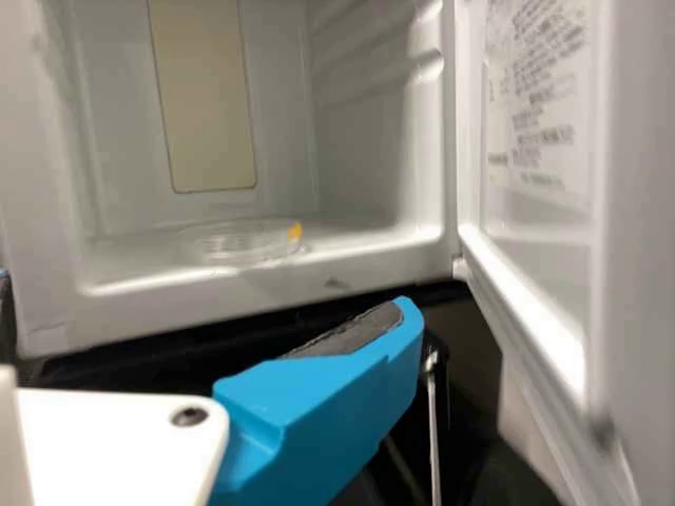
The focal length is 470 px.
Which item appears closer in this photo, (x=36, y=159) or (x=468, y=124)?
(x=36, y=159)

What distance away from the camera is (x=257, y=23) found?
54.5 cm

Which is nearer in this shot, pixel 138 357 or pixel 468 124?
pixel 138 357

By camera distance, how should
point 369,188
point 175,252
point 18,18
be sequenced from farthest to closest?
point 369,188 → point 175,252 → point 18,18

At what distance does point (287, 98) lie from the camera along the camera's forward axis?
0.571m

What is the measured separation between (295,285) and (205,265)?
6.6cm

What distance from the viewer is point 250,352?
1.029 ft

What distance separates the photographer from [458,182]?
0.364 metres

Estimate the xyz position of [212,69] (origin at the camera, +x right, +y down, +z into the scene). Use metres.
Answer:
(-0.139, -0.205, 0.533)

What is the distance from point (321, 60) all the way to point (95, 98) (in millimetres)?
244

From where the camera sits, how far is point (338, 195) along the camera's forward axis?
0.559 metres

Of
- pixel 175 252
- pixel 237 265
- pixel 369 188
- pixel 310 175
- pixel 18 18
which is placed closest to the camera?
pixel 18 18

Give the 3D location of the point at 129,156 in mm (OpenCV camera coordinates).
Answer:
(-224, -103, 514)

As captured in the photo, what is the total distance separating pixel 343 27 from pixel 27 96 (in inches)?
12.86

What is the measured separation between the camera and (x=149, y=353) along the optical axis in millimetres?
298

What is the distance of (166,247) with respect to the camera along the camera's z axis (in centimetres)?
43.0

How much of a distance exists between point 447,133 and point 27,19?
0.903 ft

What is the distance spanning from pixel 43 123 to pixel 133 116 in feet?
0.869

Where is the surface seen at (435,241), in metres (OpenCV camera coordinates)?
(0.078, -0.008, 0.377)

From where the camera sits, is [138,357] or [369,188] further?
[369,188]

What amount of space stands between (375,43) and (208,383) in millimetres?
327

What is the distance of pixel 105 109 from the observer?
49.6 centimetres

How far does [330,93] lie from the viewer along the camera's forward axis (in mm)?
538
